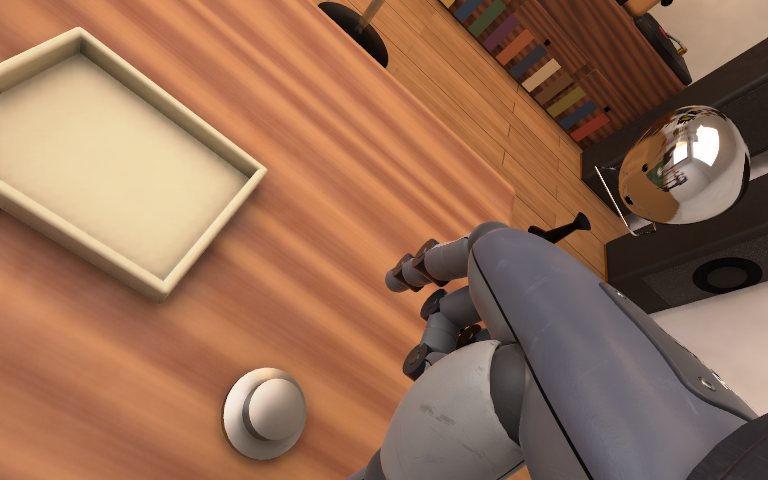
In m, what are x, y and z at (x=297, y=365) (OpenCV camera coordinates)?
(-0.063, 0.091, 0.308)

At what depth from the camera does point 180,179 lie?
310mm

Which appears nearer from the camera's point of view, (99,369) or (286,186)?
(99,369)

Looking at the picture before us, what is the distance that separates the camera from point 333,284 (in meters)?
0.356

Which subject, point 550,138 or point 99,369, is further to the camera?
point 550,138

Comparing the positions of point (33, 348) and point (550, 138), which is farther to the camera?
point (550, 138)

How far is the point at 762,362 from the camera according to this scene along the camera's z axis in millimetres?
1892

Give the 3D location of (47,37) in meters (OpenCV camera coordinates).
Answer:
(-0.239, -0.144, 0.301)

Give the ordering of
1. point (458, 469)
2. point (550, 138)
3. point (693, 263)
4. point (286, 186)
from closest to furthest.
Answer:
point (458, 469) < point (286, 186) < point (693, 263) < point (550, 138)

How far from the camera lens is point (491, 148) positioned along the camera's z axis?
2311 mm

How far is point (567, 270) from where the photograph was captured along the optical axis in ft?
0.351

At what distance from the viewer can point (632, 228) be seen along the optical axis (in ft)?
9.898

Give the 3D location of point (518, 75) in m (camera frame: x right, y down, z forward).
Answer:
(0.906, -1.109, 2.852)

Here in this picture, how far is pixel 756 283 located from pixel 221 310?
268.7cm

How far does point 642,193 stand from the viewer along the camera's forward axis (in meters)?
1.644

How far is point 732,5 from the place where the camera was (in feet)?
9.486

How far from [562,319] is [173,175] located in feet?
0.972

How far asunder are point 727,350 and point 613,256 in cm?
70.6

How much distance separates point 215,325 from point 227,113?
7.36 inches

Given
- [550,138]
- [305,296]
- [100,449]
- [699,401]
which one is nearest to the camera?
[699,401]

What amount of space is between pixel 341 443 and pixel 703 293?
8.588 feet

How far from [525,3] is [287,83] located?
2.645 m

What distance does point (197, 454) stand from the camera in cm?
24.9
